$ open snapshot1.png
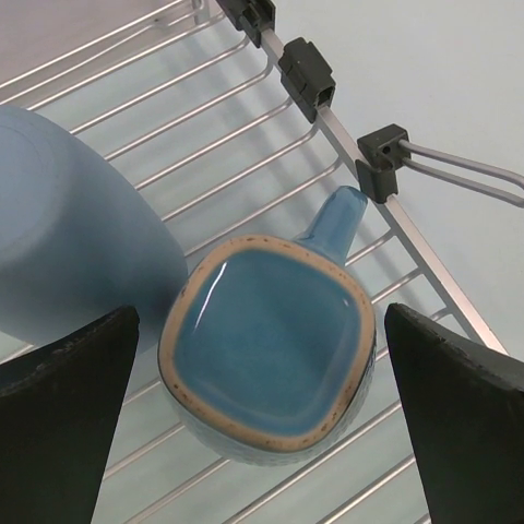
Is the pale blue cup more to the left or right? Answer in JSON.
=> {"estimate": "left"}
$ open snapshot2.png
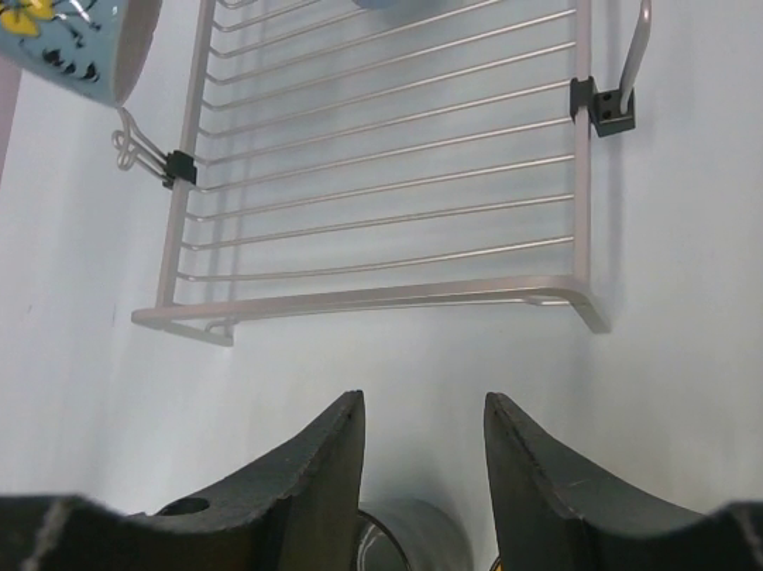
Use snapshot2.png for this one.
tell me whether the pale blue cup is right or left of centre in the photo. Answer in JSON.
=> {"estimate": "left"}
